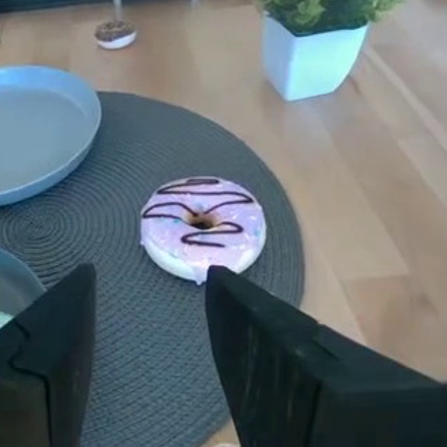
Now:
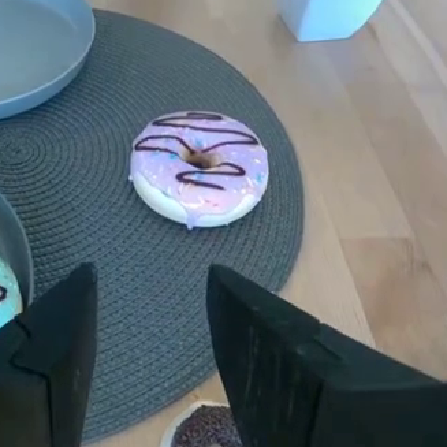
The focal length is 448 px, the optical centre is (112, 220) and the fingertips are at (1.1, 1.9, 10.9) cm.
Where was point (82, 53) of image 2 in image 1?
[92, 133]
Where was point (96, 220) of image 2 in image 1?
[114, 284]
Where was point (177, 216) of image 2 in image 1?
[185, 274]
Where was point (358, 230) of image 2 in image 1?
[357, 271]
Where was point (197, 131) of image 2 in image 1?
[197, 196]
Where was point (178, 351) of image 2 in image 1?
[197, 399]
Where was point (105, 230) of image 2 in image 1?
[123, 292]
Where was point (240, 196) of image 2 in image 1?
[240, 251]
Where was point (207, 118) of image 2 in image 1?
[205, 183]
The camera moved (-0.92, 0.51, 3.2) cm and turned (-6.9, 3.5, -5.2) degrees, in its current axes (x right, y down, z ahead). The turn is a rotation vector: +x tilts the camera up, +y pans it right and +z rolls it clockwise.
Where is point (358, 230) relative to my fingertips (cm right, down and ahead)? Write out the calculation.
Match in image 1: (357, 271)
Lens distortion: small
Corrected for the turn = (357, 271) rotated by (6.9, -3.5, 5.2) degrees = (318, 236)
Parallax in x = 318 - 358 = -40 px
Pixels from centre = 318 - 112 = 206 px
Depth = (focal length * move right - pixels from centre * move ahead) / parallax = (448 * (-0.92) - 206 * 3.2) / (-40) = (-412.16 - 659.2) / (-40) = -1071.36 / (-40) = 26.8 cm
Right of the camera ≈ 14.9 cm
Down from the camera ≈ 0.6 cm
Offset = (right, down, depth) - fingertips = (14.9, 0.6, 26.8) - (1.1, 1.9, 10.9) = (13.8, -1.3, 15.9) cm
Would closing now pinch that exact spot? no
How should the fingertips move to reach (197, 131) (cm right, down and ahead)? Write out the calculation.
Match in image 1: (197, 196)
Lens distortion: small
Corrected for the turn = (197, 196) rotated by (6.9, -3.5, 5.2) degrees = (174, 148)
Parallax in x = 174 - 197 = -23 px
Pixels from centre = 174 - 112 = 62 px
Depth = (focal length * move right - pixels from centre * move ahead) / parallax = (448 * (-0.92) - 62 * 3.2) / (-23) = (-412.16 - 198.4) / (-23) = -610.56 / (-23) = 26.5 cm
Right of the camera = (x - centre x) * depth / focal length = (197 - 112) * 26.5 / 448 = 5.0 cm
Down from the camera = (y - centre y) * depth / focal length = (131 - 220) * 26.5 / 448 = -5.3 cm
Offset = (right, down, depth) - fingertips = (5.0, -5.3, 26.5) - (1.1, 1.9, 10.9) = (3.9, -7.2, 15.6) cm
Would closing now pinch that exact spot? no
